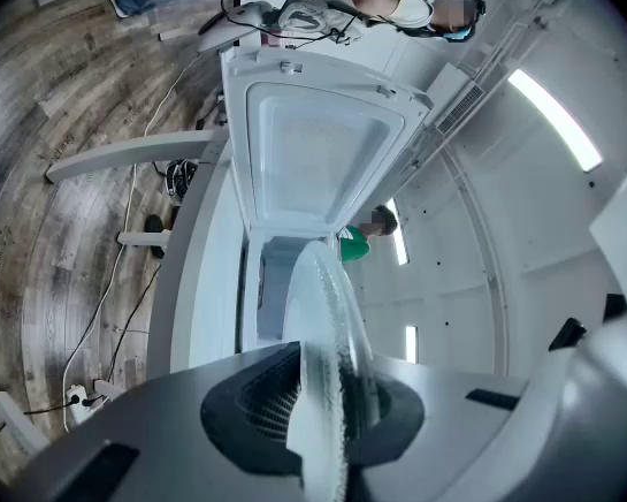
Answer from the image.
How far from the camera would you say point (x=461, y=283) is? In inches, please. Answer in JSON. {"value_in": 81.5}
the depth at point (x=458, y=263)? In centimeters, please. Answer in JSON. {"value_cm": 217.3}
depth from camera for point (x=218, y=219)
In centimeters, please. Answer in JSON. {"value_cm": 23.2}
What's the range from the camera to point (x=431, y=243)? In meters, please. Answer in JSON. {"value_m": 2.672}
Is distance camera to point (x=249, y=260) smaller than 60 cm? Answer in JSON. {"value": true}
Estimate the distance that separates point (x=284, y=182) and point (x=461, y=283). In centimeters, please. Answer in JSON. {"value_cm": 289.5}
